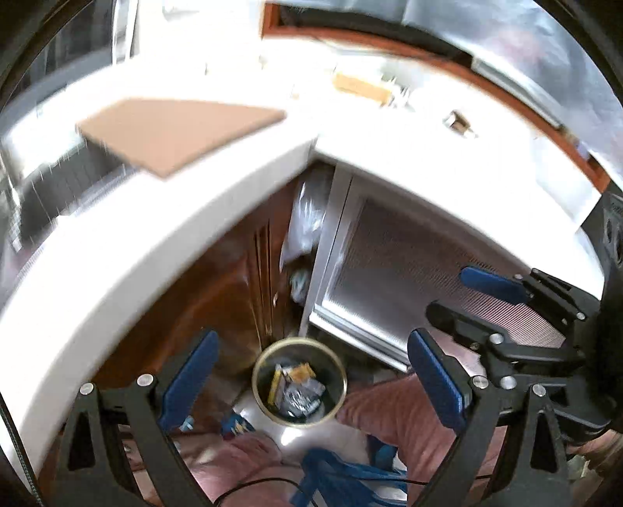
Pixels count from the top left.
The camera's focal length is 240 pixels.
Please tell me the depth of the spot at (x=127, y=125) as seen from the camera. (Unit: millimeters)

~211 millimeters

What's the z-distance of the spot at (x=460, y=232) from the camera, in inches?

~8.1 inches

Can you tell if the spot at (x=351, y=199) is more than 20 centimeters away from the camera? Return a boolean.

true

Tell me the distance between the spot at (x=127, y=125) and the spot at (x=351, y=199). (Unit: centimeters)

~31.8 centimeters

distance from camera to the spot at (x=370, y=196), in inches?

~9.8 inches

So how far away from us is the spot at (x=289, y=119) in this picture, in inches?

~9.3 inches

